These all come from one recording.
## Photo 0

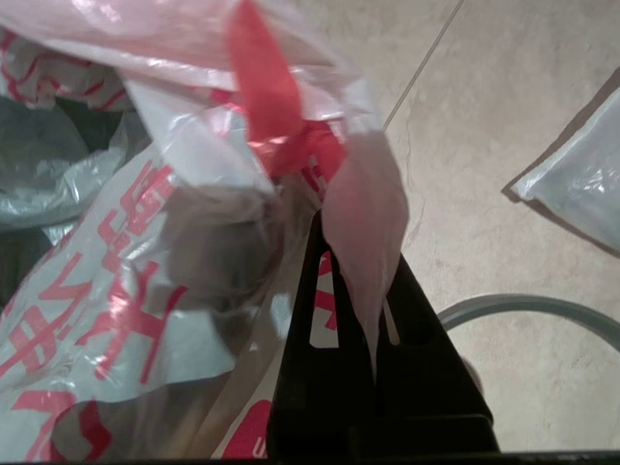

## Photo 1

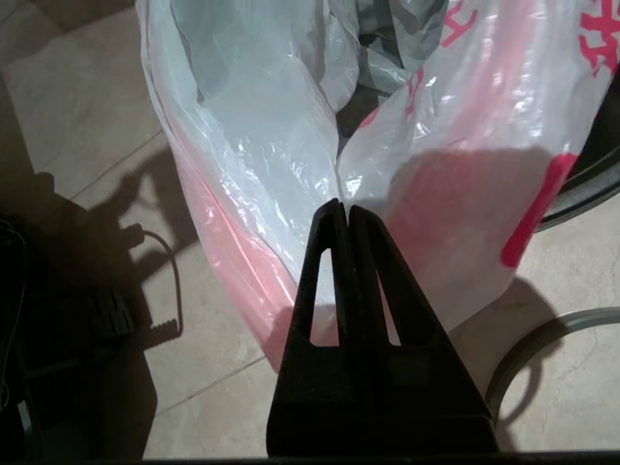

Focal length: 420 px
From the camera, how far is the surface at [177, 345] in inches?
19.9

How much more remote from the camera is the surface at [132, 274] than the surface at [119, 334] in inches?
3.1

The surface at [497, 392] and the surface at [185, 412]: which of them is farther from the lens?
surface at [185, 412]

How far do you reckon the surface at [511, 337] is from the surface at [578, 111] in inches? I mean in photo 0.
7.8

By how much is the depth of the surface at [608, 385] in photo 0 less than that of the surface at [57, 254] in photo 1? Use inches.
9.7

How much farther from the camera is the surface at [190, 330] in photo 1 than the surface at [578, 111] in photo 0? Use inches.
6.0

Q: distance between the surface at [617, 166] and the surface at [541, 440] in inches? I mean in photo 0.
8.5

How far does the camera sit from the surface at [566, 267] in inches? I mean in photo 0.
13.2

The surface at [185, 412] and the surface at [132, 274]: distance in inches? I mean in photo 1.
7.1

